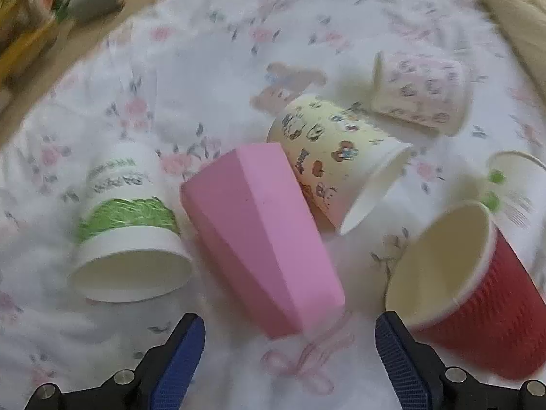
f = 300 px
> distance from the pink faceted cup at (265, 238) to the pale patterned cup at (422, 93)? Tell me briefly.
Straight line: 15.9 centimeters.
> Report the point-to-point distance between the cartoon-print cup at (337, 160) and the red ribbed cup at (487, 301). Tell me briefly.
Straight line: 10.4 centimeters.
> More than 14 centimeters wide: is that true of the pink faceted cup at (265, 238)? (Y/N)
N
